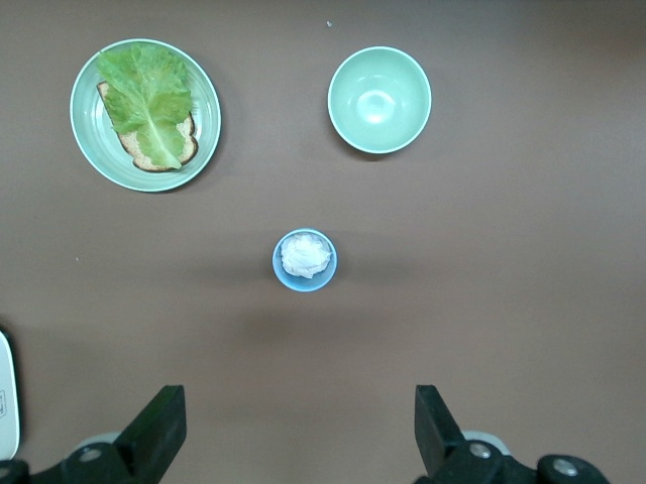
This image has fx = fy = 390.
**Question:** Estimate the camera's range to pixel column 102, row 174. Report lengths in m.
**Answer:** 0.557 m

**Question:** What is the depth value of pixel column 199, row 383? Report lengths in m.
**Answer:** 0.608 m

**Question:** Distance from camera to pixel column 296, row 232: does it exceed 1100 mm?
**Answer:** no

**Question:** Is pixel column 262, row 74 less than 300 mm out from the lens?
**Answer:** no

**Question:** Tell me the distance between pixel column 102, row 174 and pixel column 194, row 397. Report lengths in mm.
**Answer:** 363 mm

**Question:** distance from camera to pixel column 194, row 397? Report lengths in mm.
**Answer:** 611 mm

